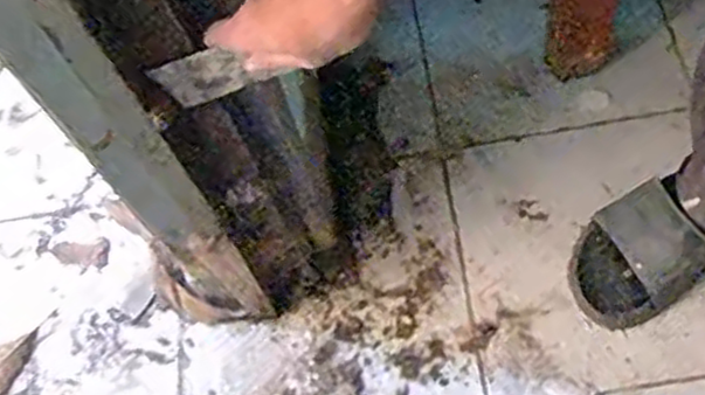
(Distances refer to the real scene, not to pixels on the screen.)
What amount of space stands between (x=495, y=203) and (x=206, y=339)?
33.9 cm

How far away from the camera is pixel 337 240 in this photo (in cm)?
86.1

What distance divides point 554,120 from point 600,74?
0.263 feet

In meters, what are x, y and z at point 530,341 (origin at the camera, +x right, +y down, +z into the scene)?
(0.178, 0.144, 0.779)

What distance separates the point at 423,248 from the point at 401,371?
13.8 centimetres

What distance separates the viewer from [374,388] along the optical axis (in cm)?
78.4

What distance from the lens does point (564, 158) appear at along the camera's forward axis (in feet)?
2.880

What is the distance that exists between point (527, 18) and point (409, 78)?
0.172m

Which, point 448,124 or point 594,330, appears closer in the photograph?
point 594,330

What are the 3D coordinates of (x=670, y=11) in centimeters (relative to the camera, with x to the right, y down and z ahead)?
(38.1, -22.4, 91.0)

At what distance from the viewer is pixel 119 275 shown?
89.4 cm

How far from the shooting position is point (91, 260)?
2.992 feet

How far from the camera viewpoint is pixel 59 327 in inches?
34.34

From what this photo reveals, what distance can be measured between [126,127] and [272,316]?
0.330 m

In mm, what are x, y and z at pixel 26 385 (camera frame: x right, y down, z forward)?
(-329, 190, 850)

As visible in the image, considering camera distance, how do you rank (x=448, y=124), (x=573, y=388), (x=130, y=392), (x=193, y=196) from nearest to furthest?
1. (x=193, y=196)
2. (x=573, y=388)
3. (x=130, y=392)
4. (x=448, y=124)

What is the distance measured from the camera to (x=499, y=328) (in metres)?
0.792

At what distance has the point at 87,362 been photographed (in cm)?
85.4

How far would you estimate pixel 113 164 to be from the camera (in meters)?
0.619

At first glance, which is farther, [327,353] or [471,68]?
[471,68]

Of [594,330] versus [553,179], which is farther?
[553,179]

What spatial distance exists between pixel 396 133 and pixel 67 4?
19.67 inches

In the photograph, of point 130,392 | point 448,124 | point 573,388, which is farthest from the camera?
point 448,124
